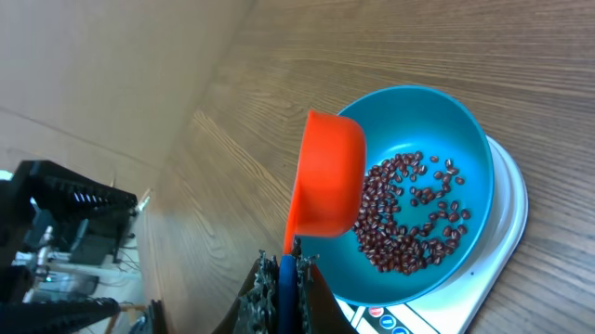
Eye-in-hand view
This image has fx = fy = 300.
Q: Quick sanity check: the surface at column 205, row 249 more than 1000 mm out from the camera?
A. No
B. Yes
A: A
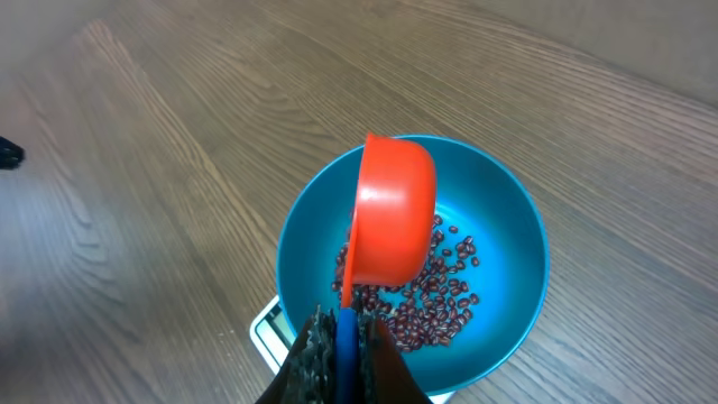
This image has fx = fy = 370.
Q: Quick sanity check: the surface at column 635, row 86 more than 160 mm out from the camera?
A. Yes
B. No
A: A
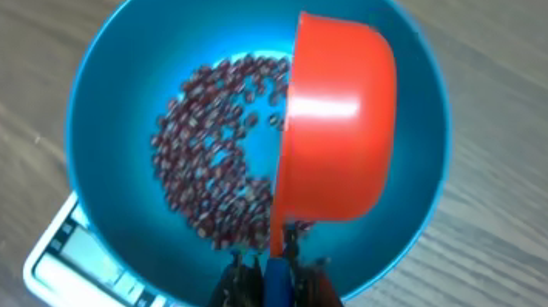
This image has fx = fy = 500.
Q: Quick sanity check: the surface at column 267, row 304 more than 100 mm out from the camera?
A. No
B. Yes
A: A
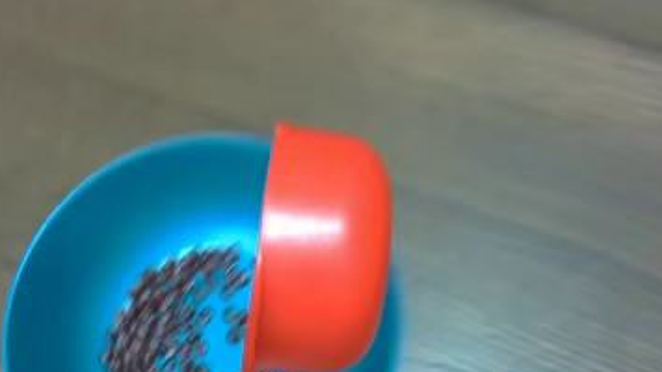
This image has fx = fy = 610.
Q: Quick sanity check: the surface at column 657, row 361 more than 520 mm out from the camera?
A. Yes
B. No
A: B
